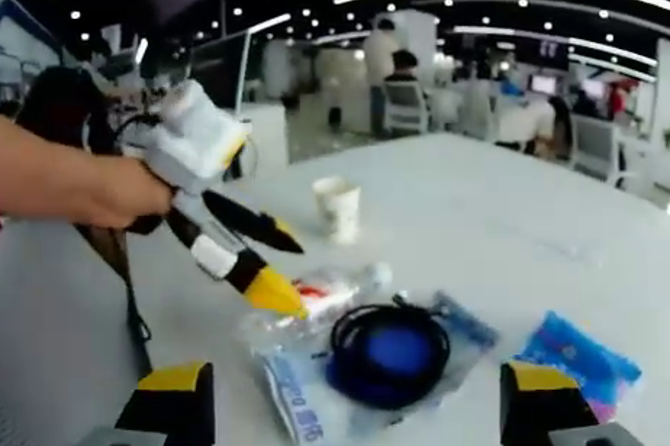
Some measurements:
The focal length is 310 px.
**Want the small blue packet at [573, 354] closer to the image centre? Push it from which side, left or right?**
right

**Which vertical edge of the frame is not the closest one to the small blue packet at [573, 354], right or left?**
left

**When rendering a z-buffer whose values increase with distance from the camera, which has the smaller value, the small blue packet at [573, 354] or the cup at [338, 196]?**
the small blue packet

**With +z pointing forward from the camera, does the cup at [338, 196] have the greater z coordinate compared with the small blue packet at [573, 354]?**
yes

